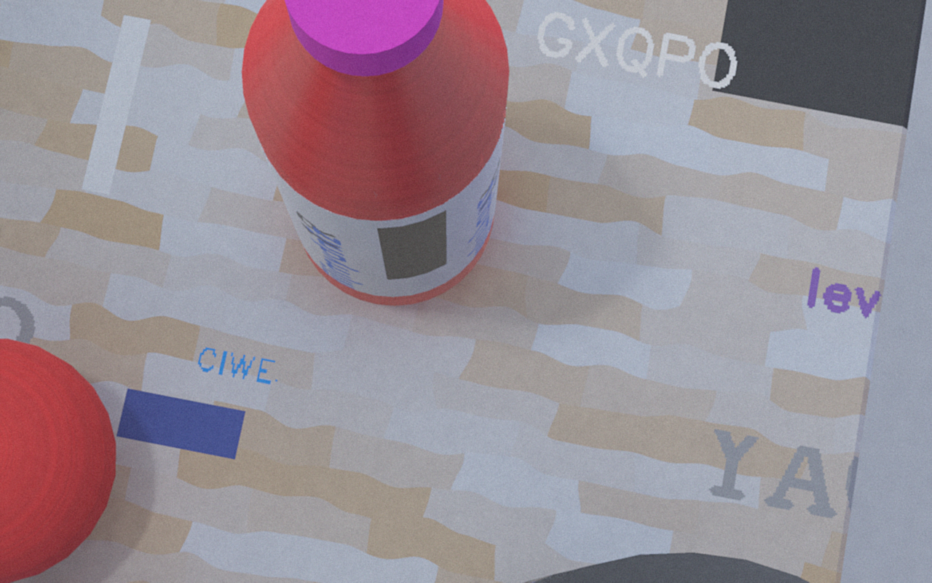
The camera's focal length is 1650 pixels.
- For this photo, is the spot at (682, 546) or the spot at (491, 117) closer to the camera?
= spot at (491, 117)
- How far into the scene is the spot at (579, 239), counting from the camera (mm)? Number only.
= 483
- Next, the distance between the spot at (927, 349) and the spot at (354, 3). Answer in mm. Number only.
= 943
